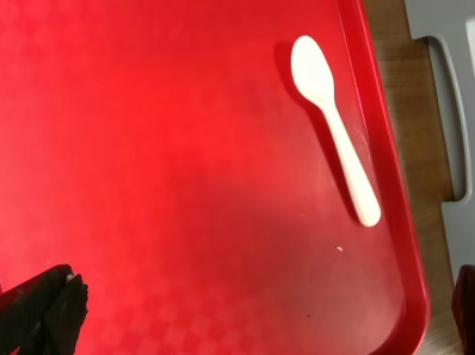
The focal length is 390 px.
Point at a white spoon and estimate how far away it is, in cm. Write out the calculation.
Location: (312, 74)
Opposite edges: (296, 40), (379, 220)
Size in pixels = √((379 − 296)² + (220 − 40)²) = 198 px
True size ≈ 15.7 cm
Depth = focal length × true size ÷ size in pixels = 390 × 15.7 ÷ 198 = 30.9 cm
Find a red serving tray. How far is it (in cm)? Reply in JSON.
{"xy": [123, 141], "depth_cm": 24.7}
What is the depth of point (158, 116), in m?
0.257
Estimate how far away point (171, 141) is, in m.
0.259
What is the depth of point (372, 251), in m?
0.320
